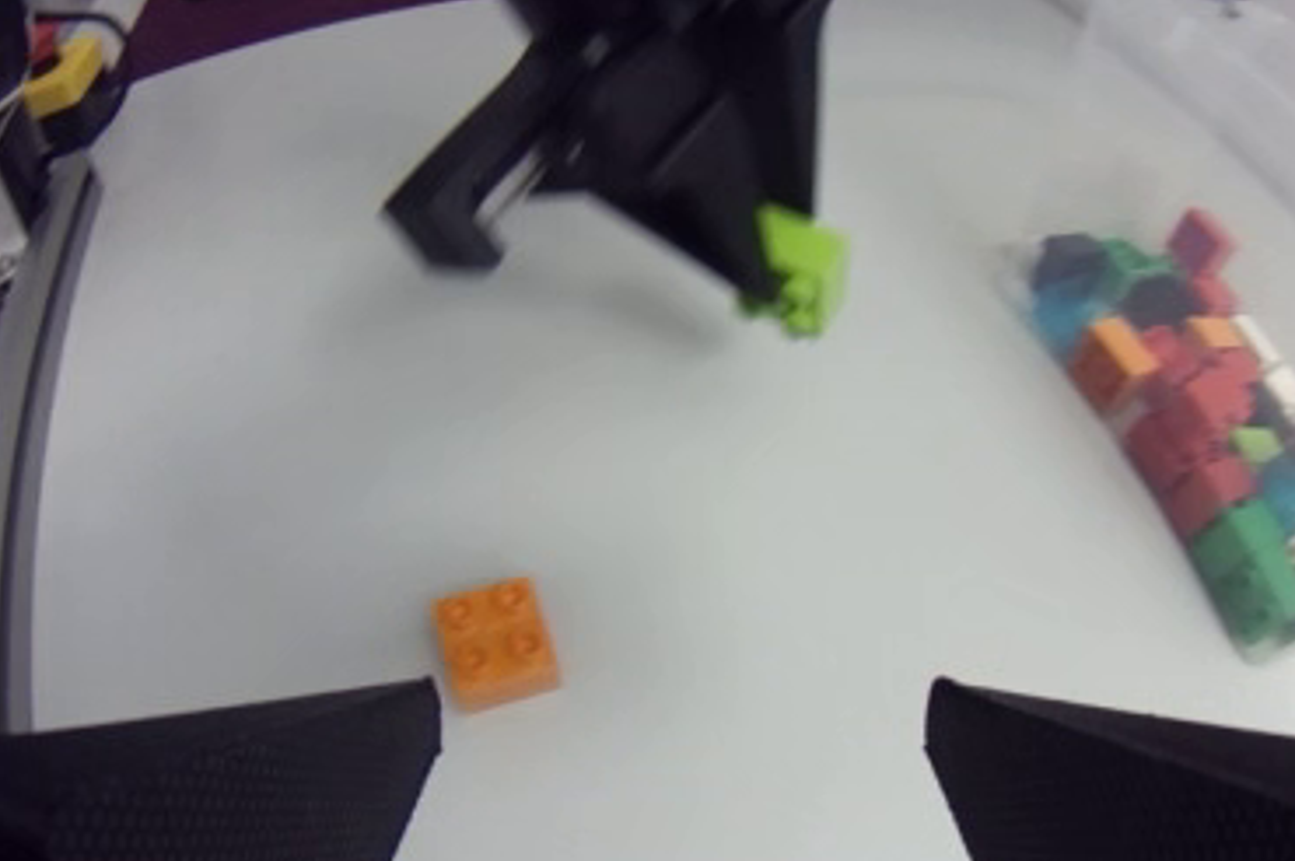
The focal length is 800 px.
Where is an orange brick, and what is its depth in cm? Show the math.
Pixel: (498, 642)
Endpoints: (477, 585), (511, 703)
Apparent span = √((511 − 477)² + (703 − 585)²) = 123 px
Physical span ≈ 3.7 cm
Distance = focal length × physical span ÷ apparent span = 800 × 3.7 ÷ 123 = 24.1 cm
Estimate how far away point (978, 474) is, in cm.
30.6
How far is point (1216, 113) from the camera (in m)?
0.204
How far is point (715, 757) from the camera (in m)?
0.233
